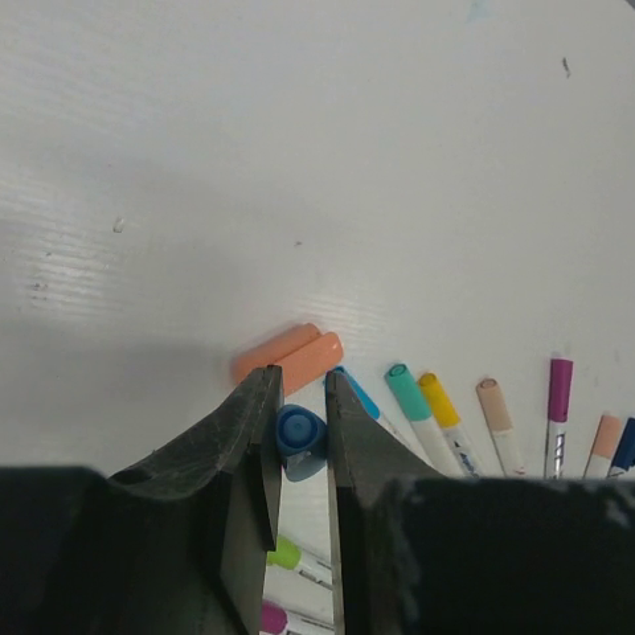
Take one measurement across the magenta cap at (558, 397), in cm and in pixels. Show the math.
True size ≈ 4.1 cm
Edges: (556, 421), (562, 359)
Size in the image = √((562 - 556)² + (421 - 359)²) = 62 px
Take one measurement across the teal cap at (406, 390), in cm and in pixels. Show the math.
True size ≈ 3.2 cm
Edges: (393, 367), (423, 420)
Size in the image = √((423 - 393)² + (420 - 367)²) = 61 px
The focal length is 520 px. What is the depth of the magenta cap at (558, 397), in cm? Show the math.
Depth = focal length × true size / size in the image = 520 × 4.1 / 62 = 34.4 cm
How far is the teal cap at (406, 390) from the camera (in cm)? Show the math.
Depth = focal length × true size / size in the image = 520 × 3.2 / 61 = 27.3 cm
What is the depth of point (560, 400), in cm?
33.4
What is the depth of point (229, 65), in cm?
20.3
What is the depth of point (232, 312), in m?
0.213
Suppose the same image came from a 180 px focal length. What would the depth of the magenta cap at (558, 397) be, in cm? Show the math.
Depth = focal length × true size / size in the image = 180 × 4.1 / 62 = 11.9 cm
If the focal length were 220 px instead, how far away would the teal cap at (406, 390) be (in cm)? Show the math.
Depth = focal length × true size / size in the image = 220 × 3.2 / 61 = 11.5 cm
